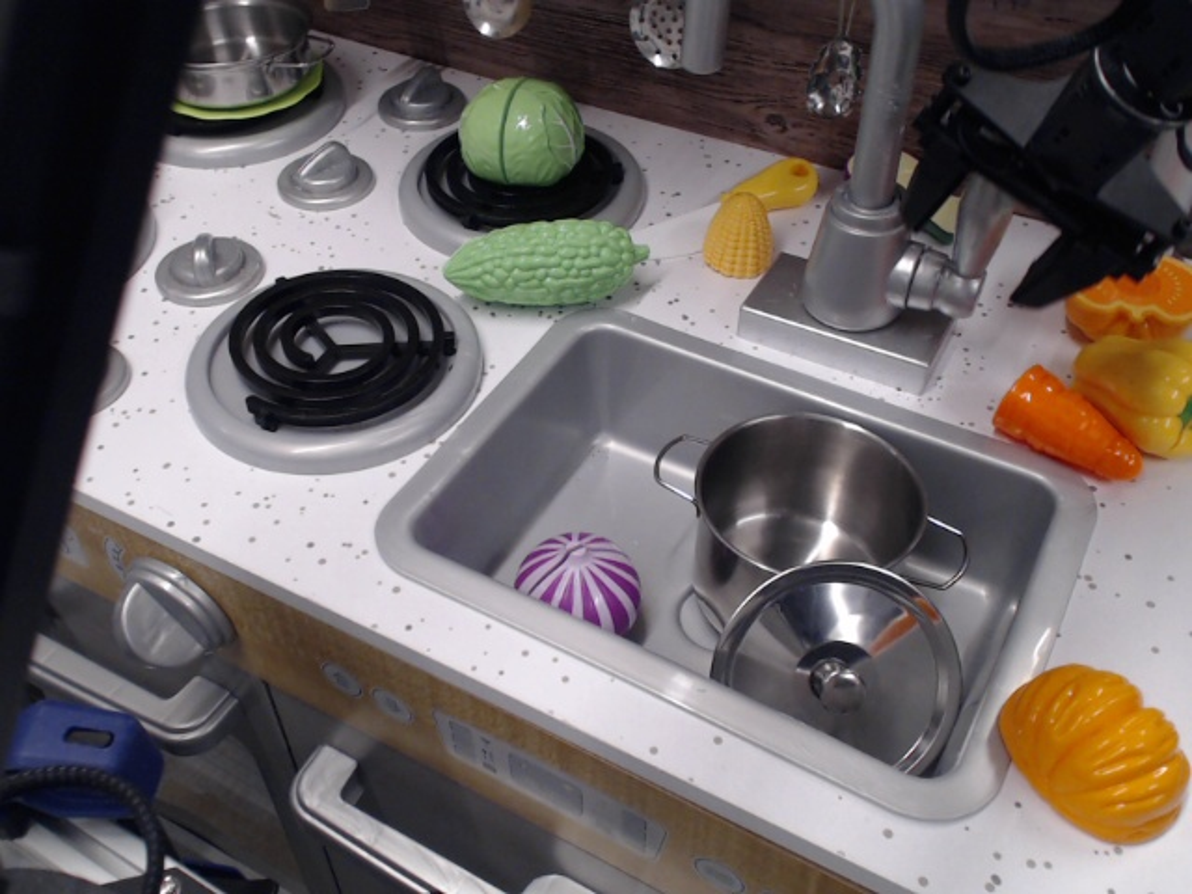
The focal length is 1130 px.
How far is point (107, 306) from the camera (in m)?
0.138
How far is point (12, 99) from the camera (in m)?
0.118
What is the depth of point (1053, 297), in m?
0.432
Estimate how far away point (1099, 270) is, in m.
0.408
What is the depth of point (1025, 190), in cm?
41.1
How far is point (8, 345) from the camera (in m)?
0.133
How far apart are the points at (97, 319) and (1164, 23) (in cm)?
31.8
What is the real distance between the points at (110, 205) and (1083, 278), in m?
0.370
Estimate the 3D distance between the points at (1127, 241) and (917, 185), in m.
0.076
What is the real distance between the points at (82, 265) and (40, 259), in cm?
0.5
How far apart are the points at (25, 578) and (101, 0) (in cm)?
7.8
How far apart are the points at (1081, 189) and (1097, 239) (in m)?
0.026
